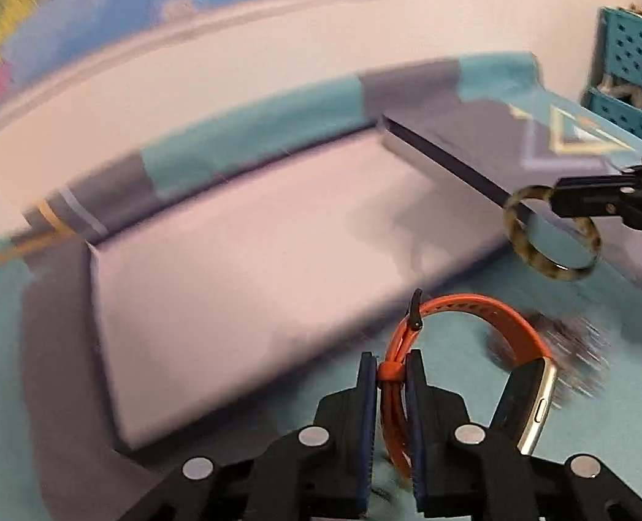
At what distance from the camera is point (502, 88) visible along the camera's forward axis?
50.8 centimetres

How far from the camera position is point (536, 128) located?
37.4cm

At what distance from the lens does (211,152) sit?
36.4 centimetres

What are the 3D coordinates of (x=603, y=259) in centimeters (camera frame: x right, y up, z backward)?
(21.4, 0.1, -23.0)

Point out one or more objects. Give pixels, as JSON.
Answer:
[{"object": "orange watch band", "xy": [482, 315]}]

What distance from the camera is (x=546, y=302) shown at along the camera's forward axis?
0.705 ft

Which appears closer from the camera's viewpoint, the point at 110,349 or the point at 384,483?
the point at 384,483

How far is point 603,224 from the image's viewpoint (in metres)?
0.256

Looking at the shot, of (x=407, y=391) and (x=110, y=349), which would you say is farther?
(x=110, y=349)

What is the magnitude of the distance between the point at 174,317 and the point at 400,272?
0.513ft

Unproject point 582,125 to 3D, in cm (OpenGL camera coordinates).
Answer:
(33.0, 18.1, -37.9)

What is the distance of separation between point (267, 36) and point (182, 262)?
0.243m

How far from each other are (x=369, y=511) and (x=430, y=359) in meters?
0.092

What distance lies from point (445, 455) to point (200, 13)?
38.3 cm

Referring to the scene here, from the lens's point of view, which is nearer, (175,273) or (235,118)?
(175,273)

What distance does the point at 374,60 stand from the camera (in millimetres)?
413

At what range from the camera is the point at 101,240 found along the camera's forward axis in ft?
0.906

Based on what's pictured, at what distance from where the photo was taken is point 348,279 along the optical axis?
0.248 meters
